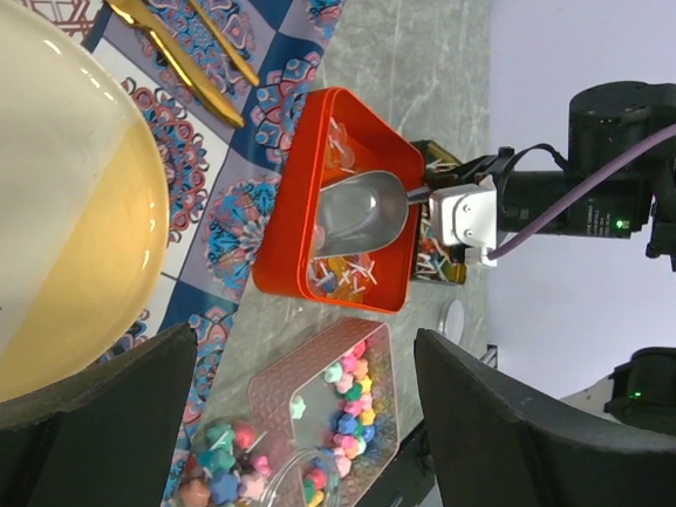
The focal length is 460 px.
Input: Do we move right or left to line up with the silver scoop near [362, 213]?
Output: Confirmed: right.
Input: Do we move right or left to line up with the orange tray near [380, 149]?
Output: Confirmed: right.
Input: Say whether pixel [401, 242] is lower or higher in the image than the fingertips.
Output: Pixel [401, 242] is higher in the image.
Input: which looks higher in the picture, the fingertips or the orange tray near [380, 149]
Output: The orange tray near [380, 149] is higher in the picture.
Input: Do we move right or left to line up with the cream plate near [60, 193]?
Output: Confirmed: left.
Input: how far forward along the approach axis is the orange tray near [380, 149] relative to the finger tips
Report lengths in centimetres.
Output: Around 36cm forward.
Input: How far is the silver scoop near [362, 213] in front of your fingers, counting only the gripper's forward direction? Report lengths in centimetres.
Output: 25cm more.
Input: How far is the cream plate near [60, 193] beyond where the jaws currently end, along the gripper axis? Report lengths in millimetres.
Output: Roughly 122mm.
